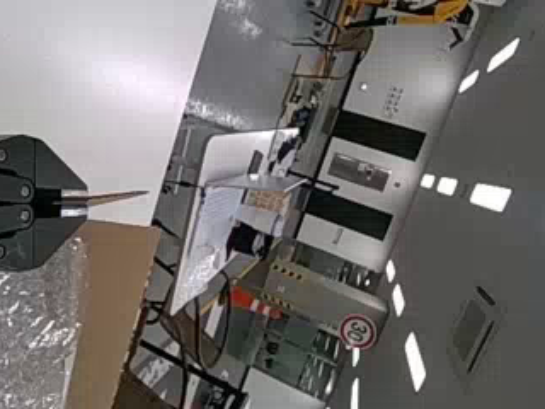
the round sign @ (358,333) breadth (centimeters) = 44
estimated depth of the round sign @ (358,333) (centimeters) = 462
